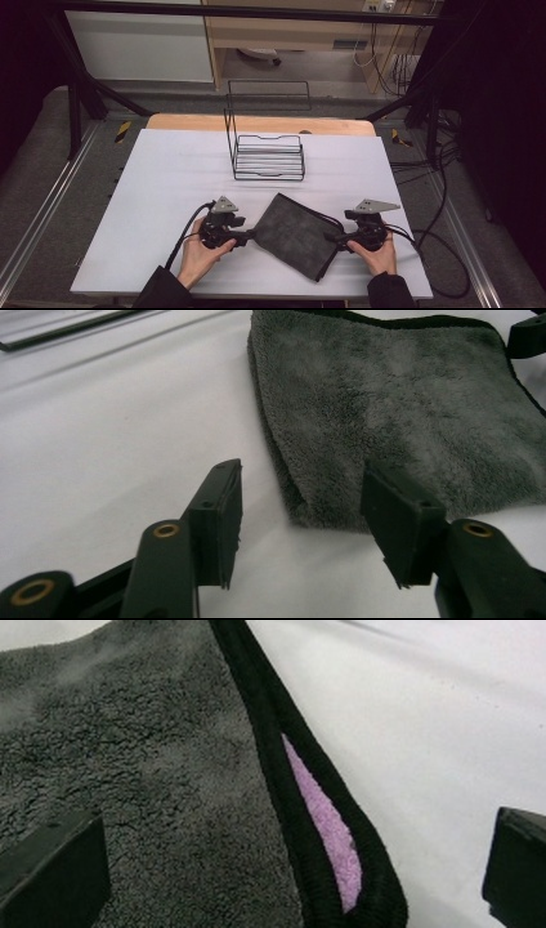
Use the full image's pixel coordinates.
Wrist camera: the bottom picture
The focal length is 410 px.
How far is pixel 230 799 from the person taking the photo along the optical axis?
129mm

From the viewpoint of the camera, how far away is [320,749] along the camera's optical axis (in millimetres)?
141

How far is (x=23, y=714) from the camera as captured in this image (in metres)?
0.18

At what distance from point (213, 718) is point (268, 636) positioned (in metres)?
0.09

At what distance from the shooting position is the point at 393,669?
19.0 centimetres

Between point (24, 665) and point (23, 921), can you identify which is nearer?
point (23, 921)

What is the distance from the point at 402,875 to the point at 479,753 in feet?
0.19

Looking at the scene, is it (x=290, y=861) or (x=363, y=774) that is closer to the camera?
(x=290, y=861)

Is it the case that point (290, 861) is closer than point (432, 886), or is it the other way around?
point (290, 861)

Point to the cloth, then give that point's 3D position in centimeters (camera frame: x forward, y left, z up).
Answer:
(115,814), at (13.0, 5.2, -1.4)

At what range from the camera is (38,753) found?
6.38 inches

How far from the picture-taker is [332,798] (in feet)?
0.41

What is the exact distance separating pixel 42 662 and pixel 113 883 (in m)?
0.15

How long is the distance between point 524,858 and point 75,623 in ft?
0.92

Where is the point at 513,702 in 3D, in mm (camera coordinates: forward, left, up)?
(167, -96, 28)

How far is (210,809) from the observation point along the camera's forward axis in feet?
0.43

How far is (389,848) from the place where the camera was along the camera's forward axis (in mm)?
137

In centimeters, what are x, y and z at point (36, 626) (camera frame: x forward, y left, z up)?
(27.1, 15.9, 9.9)
